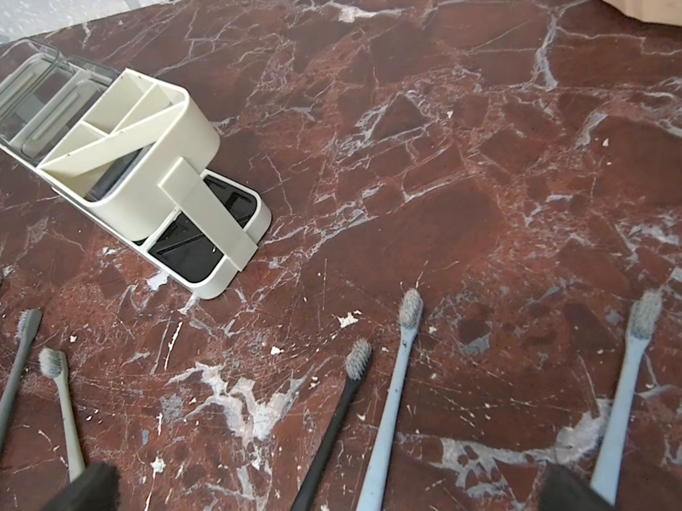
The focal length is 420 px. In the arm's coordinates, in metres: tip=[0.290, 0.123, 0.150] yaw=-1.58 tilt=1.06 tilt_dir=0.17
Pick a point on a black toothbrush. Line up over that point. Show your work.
Black toothbrush: pixel (312, 479)
Spot straight below the gripper: (413, 507)
Error right in the picture ≈ -0.051 m
Error up in the picture ≈ 0.012 m
Picture right, in the arm's axes = (cos(yaw), sin(yaw)) = (cos(-1.58), sin(-1.58)) = (-0.009, -1.000)
Picture up, in the arm's axes = (-sin(yaw), cos(yaw)) = (1.000, -0.009)
Move = error right * picture right + error up * picture up = -0.051 * (-0.009, -1.000) + 0.012 * (1.000, -0.009) = (0.012, 0.051) m
New position = tip + move = (0.290, 0.123) + (0.012, 0.051) = (0.302, 0.174) m
Length of the move = sqrt(0.012^2 + 0.051^2) = 0.052 m
Lined up to begin with (within 0.02 m)? 0.052 >= 0.02, so no
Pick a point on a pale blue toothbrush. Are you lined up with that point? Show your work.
Pale blue toothbrush: pixel (380, 434)
Spot straight below the gripper: (413, 507)
Error right in the picture ≈ -0.013 m
Error up in the picture ≈ 0.031 m
Picture right, in the arm's axes = (cos(yaw), sin(yaw)) = (cos(-1.58), sin(-1.58)) = (-0.009, -1.000)
Picture up, in the arm's axes = (-sin(yaw), cos(yaw)) = (1.000, -0.009)
Move = error right * picture right + error up * picture up = -0.013 * (-0.009, -1.000) + 0.031 * (1.000, -0.009) = (0.031, 0.013) m
New position = tip + move = (0.290, 0.123) + (0.031, 0.013) = (0.321, 0.136) m
Length of the move = sqrt(0.031^2 + 0.013^2) = 0.034 m
Lined up (within 0.02 m)? 0.034 >= 0.02, so no
